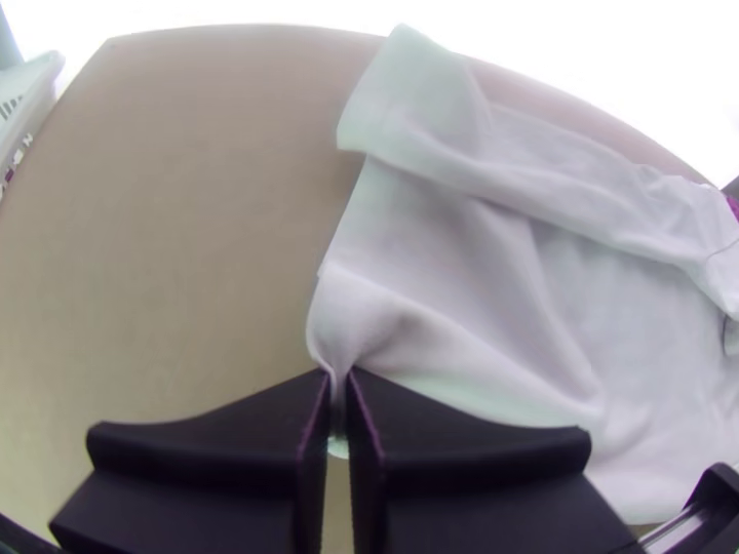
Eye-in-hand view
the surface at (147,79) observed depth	9.2 in.
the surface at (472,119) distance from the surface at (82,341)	11.5 in.
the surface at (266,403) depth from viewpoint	2.7 in.
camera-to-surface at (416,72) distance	8.5 in.
